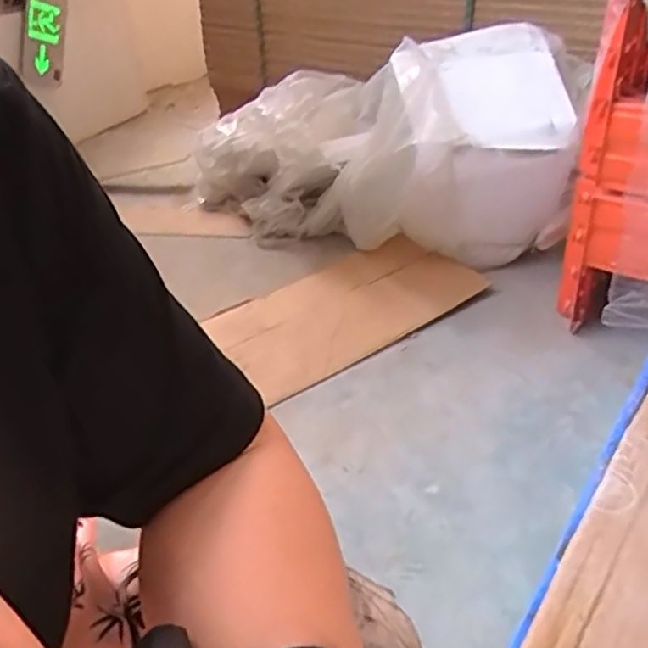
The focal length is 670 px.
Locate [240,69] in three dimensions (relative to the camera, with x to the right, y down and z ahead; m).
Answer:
(-0.241, -0.733, 1.945)

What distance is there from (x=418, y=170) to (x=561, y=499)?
0.663 meters

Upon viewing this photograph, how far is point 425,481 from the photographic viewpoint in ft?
3.292

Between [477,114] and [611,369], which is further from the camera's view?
[477,114]

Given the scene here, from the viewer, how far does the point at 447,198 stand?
129.7 cm

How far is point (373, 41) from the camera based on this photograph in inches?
65.40

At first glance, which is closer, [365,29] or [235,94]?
[365,29]

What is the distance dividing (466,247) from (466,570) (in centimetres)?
72.3

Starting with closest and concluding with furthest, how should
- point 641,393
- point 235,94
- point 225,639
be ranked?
point 225,639 → point 641,393 → point 235,94

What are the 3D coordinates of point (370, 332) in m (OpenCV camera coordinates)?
(0.089, 0.015, 1.296)

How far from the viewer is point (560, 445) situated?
103.4 cm

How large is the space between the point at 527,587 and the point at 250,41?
5.246 feet

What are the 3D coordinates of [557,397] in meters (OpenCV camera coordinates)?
(0.391, 0.123, 1.127)

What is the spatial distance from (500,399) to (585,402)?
0.135 m

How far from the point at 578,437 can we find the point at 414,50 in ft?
2.561

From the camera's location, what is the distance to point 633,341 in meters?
1.133

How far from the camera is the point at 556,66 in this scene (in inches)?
49.89

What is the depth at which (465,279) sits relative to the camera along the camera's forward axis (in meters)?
1.387

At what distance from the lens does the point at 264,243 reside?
1.595 metres

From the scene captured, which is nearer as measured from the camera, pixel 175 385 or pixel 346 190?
pixel 175 385

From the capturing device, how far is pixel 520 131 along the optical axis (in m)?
1.296

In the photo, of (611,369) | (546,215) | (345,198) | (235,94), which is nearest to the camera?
(611,369)

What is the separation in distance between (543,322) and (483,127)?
404 millimetres
